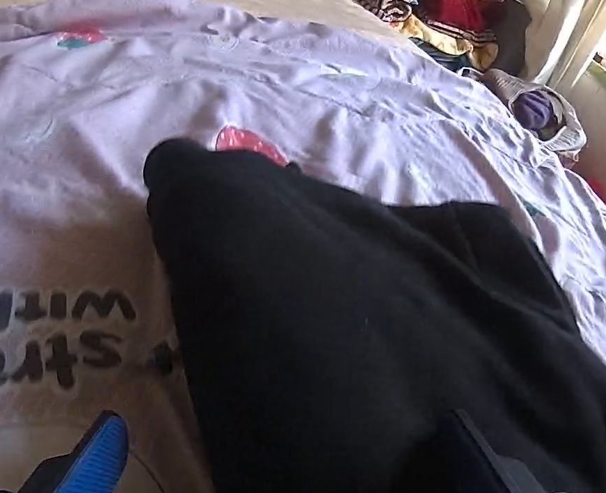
Input: Pixel x=61, y=292 — depth?
Output: Approximately 6.2 inches
Input: What is the distance between the camera and pixel x=432, y=400?
Output: Approximately 4.7 inches
Input: Which one is more in the foreground, pixel x=603, y=207 or pixel x=273, y=231?
Output: Pixel x=273, y=231
Input: what is distance of pixel x=549, y=324 to the camera
Output: Approximately 6.3 inches
Input: Need to know how much deeper pixel x=222, y=138 is than pixel x=32, y=336.
Output: Approximately 5.2 inches
